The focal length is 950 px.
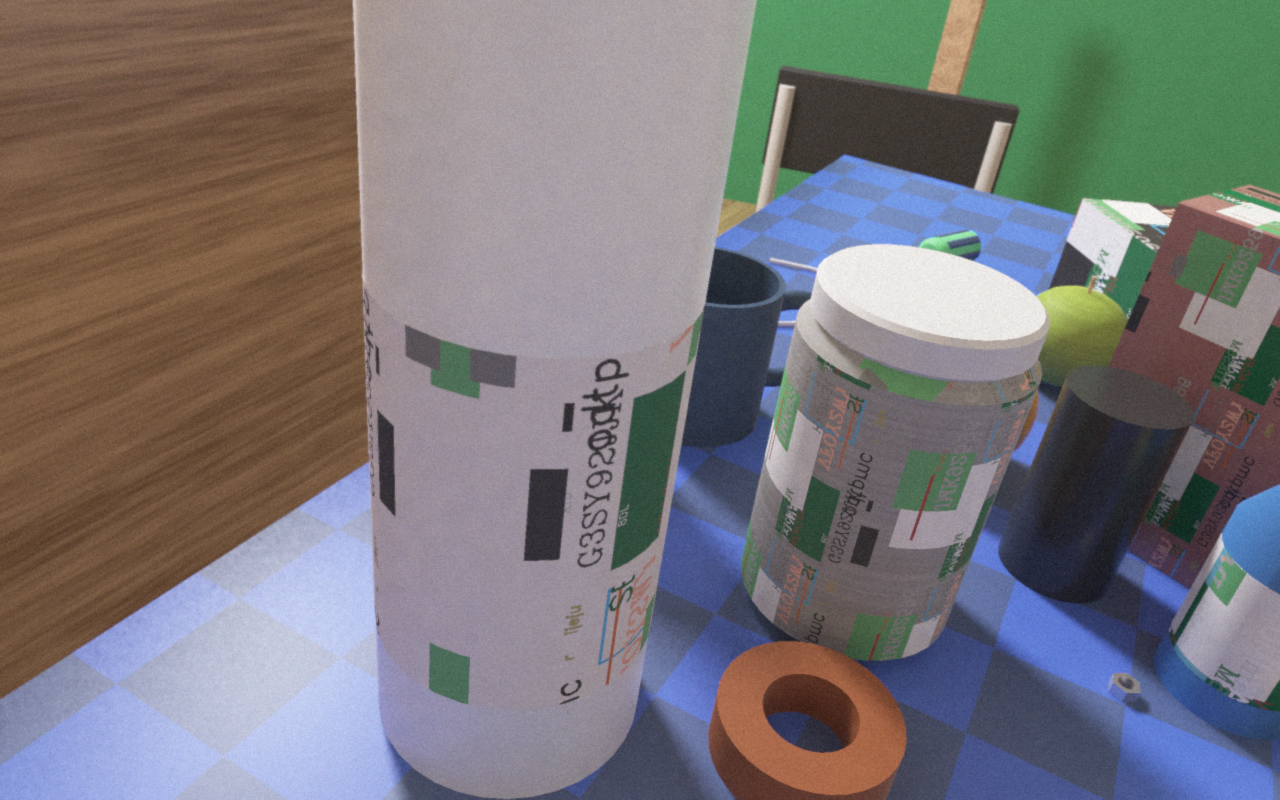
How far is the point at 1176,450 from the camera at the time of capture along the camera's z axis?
0.368 metres

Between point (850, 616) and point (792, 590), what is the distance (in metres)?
0.022

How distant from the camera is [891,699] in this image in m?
0.319

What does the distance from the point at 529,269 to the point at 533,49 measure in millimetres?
44

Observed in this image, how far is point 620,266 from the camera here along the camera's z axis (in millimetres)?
205

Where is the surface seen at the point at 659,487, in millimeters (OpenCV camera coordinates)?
(5, 23, 256)

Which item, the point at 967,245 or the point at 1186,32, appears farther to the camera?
the point at 1186,32

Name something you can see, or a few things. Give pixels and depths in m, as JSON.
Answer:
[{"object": "cylinder", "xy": [1092, 482], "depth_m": 0.374}, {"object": "nut", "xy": [1124, 687], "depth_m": 0.356}]

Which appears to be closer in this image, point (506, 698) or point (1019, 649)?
point (506, 698)

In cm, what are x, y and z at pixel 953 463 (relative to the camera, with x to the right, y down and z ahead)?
(10.1, 2.0, 30.6)

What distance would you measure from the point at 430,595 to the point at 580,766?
3.27 inches

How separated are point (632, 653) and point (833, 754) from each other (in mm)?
72

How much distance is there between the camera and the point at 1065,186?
3.352m

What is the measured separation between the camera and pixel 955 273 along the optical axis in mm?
332

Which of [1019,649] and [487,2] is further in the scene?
[1019,649]

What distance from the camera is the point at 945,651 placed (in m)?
0.369

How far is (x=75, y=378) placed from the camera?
23.50 inches

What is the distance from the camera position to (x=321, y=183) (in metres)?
0.722
